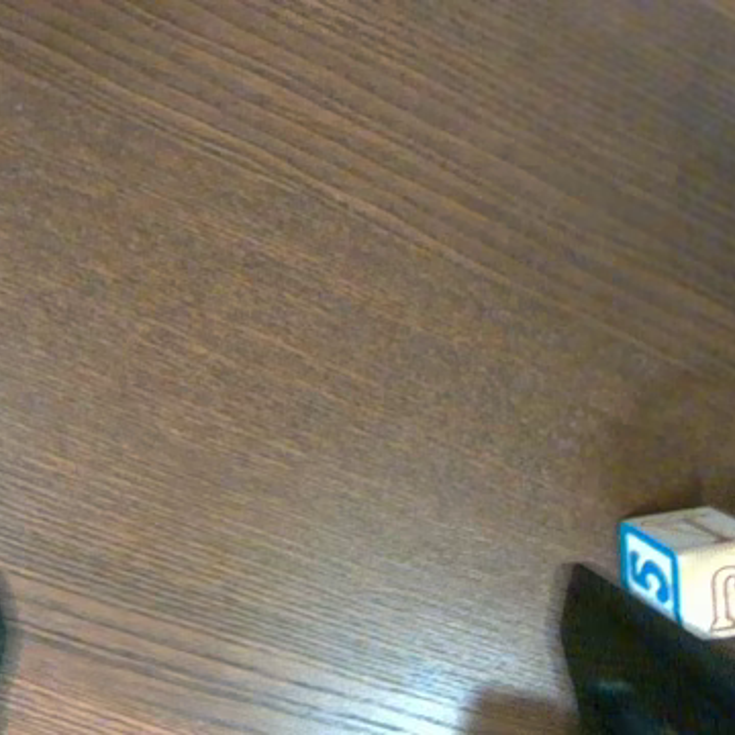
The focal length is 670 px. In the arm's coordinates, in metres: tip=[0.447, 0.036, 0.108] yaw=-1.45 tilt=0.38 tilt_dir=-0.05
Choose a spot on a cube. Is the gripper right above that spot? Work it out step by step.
Cube: pixel (697, 554)
Spot straight below the gripper: (259, 446)
Gap right in the picture ≈ 0.127 m
Gap up in the picture ≈ -0.027 m
Picture right, in the arm's axes = (cos(yaw), sin(yaw)) = (cos(-1.45), sin(-1.45)) = (0.121, -0.993)
Picture up, in the arm's axes = (-sin(yaw), cos(yaw)) = (0.993, 0.121)
Move = gap right × picture right + gap up × picture up = 0.127 × (0.121, -0.993) + (-0.027) × (0.993, 0.121) = (-0.011, -0.129) m
New position = tip + move = (0.447, 0.036) + (-0.011, -0.129) = (0.436, -0.093) m
Distance to move = √((-0.011)² + (-0.129)²) = 0.129 m
Lined up (within 0.02 m)? 0.129 ≥ 0.02, so no
